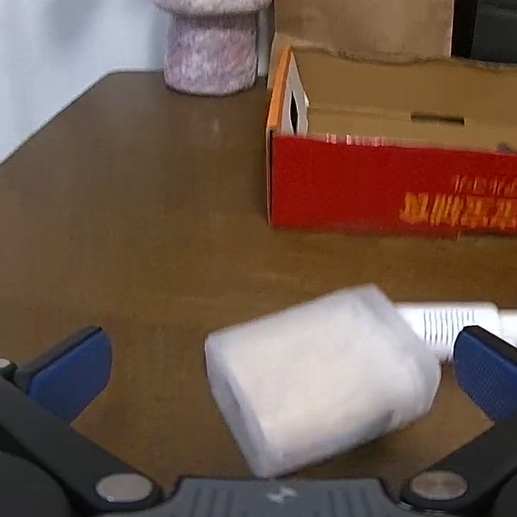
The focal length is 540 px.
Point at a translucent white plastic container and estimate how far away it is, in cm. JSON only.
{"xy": [308, 382], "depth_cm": 20.2}
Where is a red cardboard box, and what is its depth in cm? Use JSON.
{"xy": [400, 177], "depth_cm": 33.5}
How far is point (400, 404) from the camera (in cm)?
20.5
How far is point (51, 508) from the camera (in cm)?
5.2
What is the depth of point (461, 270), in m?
0.329
